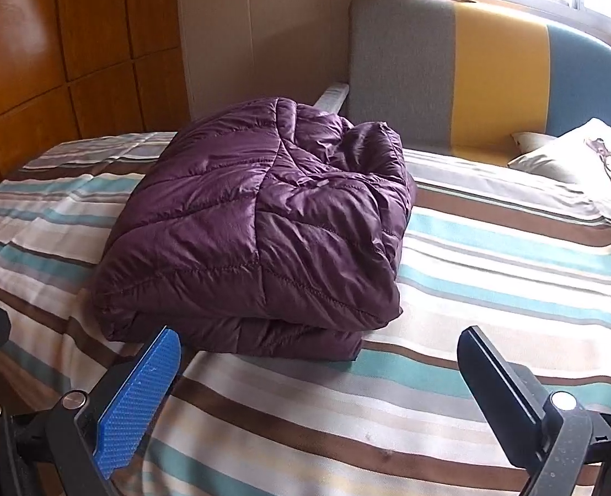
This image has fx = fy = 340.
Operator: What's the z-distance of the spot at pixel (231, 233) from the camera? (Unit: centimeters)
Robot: 20.4 cm
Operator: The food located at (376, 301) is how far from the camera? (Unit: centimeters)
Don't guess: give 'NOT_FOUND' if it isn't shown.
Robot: NOT_FOUND
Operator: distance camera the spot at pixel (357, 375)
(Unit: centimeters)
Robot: 22.6 cm
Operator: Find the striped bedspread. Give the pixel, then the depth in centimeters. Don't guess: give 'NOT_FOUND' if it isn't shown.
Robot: (513, 308), 24.8 cm
